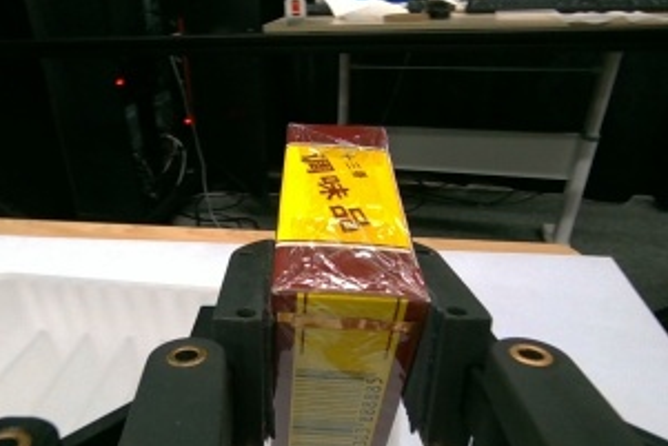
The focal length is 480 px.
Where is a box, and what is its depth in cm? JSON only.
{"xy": [349, 287], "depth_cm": 7.9}
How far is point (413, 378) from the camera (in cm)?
8.5
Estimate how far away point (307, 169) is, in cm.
11.2
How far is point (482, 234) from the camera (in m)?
1.775
